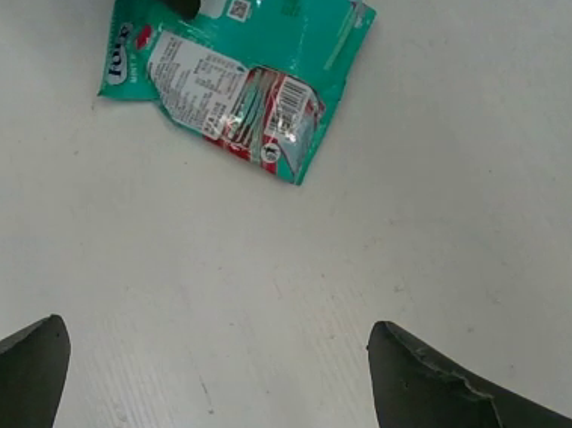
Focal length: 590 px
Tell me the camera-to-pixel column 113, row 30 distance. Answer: 37.5 cm
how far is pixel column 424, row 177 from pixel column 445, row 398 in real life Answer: 28.5 cm
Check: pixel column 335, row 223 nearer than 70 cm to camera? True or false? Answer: true
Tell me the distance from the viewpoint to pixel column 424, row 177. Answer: 37.2 cm
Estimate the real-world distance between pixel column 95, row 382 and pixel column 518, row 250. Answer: 26.4 cm
